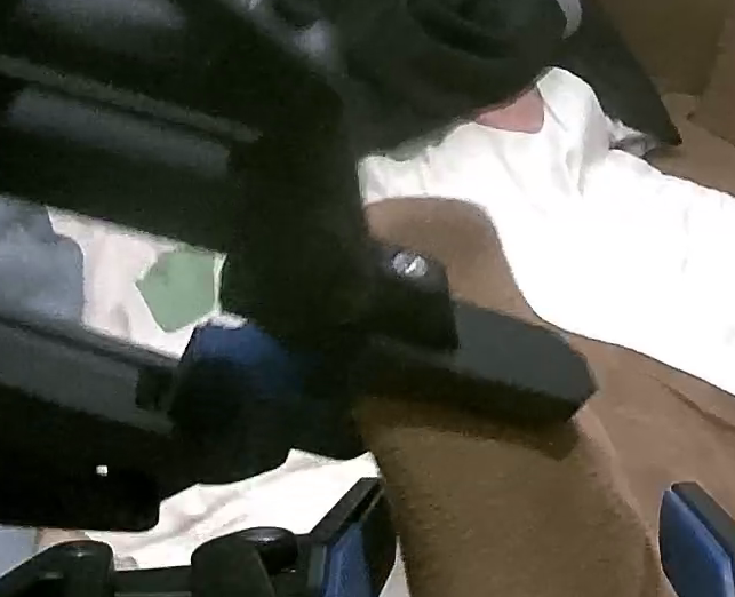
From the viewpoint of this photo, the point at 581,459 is 14.9 centimeters away.
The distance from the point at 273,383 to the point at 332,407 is 1.2 centimeters.
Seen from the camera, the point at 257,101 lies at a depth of 9.2 centimeters.
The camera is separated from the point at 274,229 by 10.6 centimeters.
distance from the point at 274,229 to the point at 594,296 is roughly 39.0 centimeters
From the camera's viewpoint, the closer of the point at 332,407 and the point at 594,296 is the point at 332,407.
